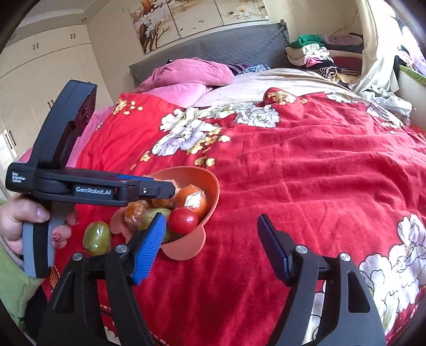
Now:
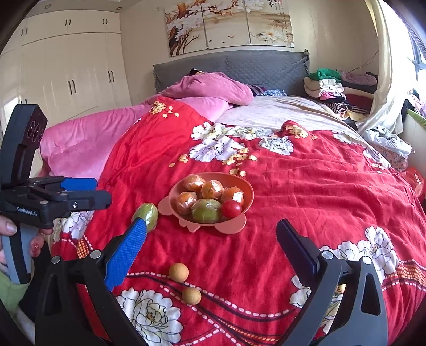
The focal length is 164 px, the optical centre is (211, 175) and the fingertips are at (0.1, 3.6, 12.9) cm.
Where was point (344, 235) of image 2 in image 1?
[369, 242]
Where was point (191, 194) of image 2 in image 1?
[138, 204]
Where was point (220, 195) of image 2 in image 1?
[172, 201]
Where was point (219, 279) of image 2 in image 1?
[171, 324]
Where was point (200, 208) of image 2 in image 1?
[143, 223]
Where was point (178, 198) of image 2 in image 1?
[125, 212]
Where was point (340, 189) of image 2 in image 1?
[352, 163]
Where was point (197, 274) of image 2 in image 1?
[145, 314]
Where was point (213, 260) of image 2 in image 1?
[162, 298]
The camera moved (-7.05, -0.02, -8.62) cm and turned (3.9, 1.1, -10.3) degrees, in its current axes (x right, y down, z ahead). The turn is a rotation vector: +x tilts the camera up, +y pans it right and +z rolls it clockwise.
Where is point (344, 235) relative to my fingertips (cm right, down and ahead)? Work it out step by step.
Match in image 1: (369, 242)
Lens distortion: too large to triangulate
Depth by eye ≈ 16.2 cm
Right of the camera ≈ 18.9 cm
Down from the camera ≈ 8.5 cm
Offset = (right, down, depth) - fingertips = (18.9, 8.5, 16.2) - (0.1, 3.6, 12.9) = (18.8, 4.9, 3.3) cm
Would the fingertips close on that exact spot? no
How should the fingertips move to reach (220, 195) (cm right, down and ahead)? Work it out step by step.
Match in image 1: (172, 201)
Lens distortion: small
Without the rotation = (172, 201) rotated by (-3.9, -1.1, 10.3) degrees = (163, 205)
Parallax in x = 163 - 220 = -57 px
Pixels from centre = 163 - 211 = -48 px
Depth = (focal length · move right - pixels from centre · move ahead) / parallax = (164 · (-7.05) - (-48) · (-8.62)) / (-57) = (-1156.2 - 413.76) / (-57) = -1569.96 / (-57) = 27.5 cm
Right of the camera ≈ 1.6 cm
Down from the camera ≈ 3.5 cm
Offset = (right, down, depth) - fingertips = (1.6, 3.5, 27.5) - (0.1, 3.6, 12.9) = (1.5, -0.1, 14.6) cm
Would the fingertips close on that exact spot? no
